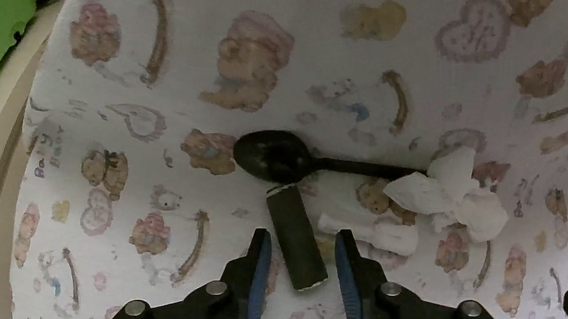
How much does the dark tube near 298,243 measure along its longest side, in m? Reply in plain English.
0.050 m, roughly.
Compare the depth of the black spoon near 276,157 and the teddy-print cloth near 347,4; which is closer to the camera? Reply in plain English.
The teddy-print cloth, I think.
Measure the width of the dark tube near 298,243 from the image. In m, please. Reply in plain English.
My estimate is 0.017 m.
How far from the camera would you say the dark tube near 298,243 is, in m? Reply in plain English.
Around 0.122 m.
